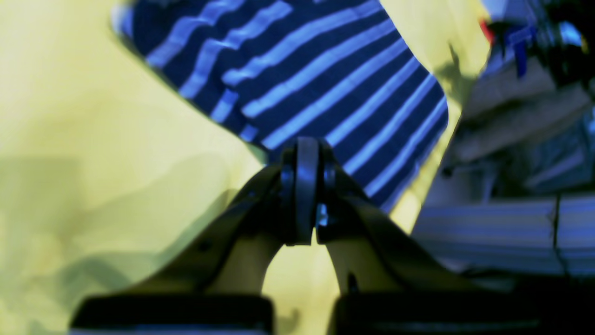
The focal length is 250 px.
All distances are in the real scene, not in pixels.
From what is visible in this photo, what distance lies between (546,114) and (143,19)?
1586 millimetres

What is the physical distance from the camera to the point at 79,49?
0.512 ft

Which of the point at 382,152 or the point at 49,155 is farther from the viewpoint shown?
the point at 382,152

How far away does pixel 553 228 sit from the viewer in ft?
0.816

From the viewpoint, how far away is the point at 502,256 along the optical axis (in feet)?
0.918

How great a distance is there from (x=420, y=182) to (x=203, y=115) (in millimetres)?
264

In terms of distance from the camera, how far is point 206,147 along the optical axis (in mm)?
191

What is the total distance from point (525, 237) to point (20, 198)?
0.411 metres

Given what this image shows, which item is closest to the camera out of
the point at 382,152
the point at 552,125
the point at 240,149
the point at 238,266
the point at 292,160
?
the point at 238,266

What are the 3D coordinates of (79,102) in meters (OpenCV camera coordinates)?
(-0.136, -0.041, 0.153)

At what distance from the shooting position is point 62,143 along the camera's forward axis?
146 mm

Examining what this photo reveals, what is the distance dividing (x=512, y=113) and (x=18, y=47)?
1.663m

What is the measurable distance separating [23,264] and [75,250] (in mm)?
23

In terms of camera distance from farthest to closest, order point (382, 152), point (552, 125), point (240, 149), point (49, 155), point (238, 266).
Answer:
point (552, 125)
point (382, 152)
point (240, 149)
point (49, 155)
point (238, 266)

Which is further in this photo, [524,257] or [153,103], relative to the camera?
[524,257]

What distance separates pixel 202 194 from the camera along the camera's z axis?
0.184 metres

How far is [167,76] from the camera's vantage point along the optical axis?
7.08 inches

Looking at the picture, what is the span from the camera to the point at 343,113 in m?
0.266

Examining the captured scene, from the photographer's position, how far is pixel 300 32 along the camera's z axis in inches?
9.78

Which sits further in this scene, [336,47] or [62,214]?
[336,47]

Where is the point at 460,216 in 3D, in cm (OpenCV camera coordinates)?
(20.6, 6.0, 32.8)

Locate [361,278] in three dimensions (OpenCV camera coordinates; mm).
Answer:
(18, 32, 74)

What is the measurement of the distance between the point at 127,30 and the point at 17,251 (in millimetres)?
147
